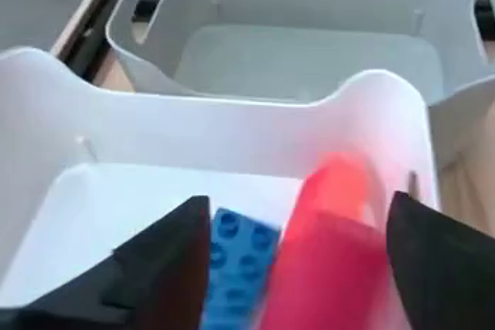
how far sideways is the blue block from the tool tip
Answer:
left by 0.6 in
How much more must the gripper move forward for its fingers to be level with the blue block?
Answer:
about 3.5 in
